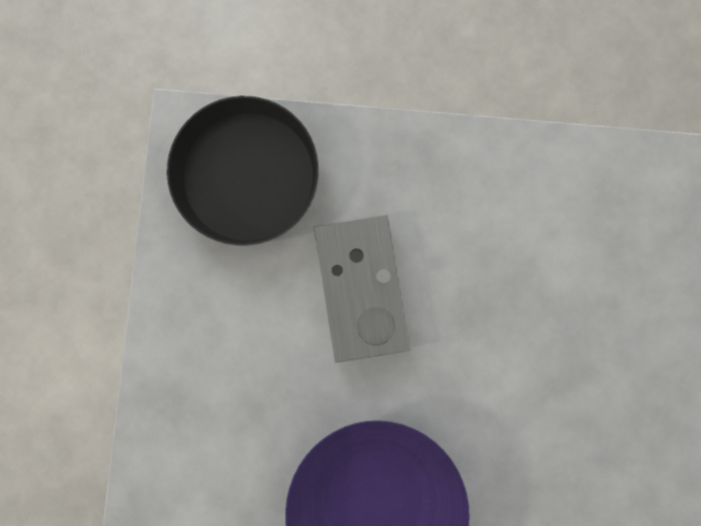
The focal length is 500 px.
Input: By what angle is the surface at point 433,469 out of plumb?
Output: Around 54°.
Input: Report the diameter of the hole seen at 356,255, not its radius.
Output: Around 13mm.
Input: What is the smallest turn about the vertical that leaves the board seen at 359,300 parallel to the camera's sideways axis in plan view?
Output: Around 81°.
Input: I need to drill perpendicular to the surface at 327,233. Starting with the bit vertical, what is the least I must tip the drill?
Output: Around 0°.
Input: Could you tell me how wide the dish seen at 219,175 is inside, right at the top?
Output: Around 129mm.
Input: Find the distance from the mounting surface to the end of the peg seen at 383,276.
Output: Around 15mm.
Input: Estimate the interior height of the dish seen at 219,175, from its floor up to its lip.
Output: Around 24mm.
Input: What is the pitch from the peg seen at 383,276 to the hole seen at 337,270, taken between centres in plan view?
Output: Around 40mm.
